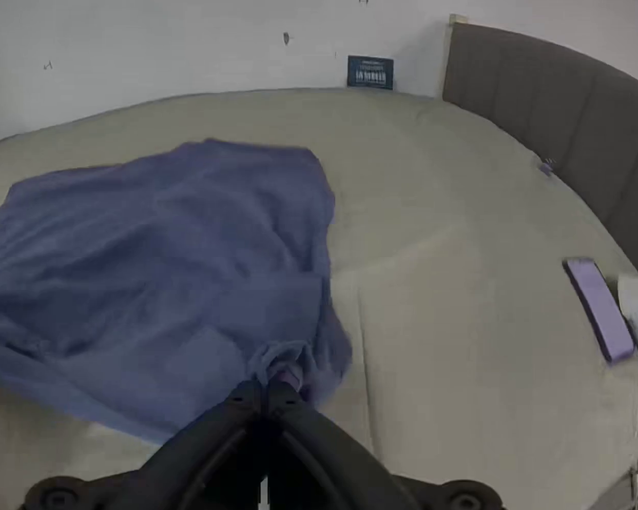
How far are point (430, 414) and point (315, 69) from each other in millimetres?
1067

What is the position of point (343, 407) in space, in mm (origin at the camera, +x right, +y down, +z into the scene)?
(22, 115, 203)

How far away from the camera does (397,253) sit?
0.32m

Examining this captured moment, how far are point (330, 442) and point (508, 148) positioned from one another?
27.34 inches

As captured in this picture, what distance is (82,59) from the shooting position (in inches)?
26.90

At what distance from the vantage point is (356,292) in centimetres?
28.1

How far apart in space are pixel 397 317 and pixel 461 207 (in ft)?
0.72

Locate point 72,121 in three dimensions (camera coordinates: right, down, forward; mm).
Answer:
(-969, -559, 801)

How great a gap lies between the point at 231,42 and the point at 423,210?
0.90 metres

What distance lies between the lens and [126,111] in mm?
782

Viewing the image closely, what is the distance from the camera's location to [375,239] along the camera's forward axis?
334mm

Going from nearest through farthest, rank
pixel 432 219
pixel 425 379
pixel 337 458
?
1. pixel 337 458
2. pixel 425 379
3. pixel 432 219

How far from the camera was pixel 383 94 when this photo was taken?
2.894 ft

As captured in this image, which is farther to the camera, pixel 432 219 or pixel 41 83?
pixel 41 83

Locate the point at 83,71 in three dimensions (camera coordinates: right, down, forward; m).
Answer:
(-0.865, -0.729, 0.714)

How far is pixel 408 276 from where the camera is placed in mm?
298

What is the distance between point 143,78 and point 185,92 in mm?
173

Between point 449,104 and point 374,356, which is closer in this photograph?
point 374,356

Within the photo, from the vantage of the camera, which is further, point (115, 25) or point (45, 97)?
point (45, 97)

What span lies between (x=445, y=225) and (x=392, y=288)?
0.449 feet

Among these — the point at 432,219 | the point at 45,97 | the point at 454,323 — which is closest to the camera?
the point at 454,323

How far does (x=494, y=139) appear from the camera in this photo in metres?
0.58

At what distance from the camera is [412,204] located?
0.39m
